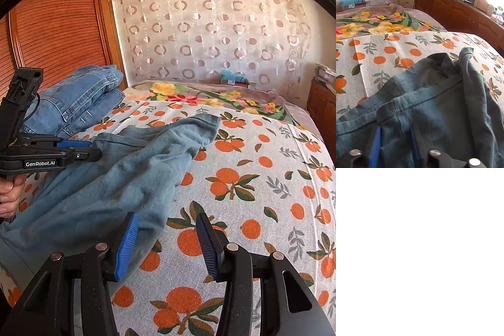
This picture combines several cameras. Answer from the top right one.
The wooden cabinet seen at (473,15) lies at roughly 125.1 cm from the camera.
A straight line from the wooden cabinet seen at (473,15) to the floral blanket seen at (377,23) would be 104.6 cm long.
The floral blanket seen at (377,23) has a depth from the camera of 84.9 cm.
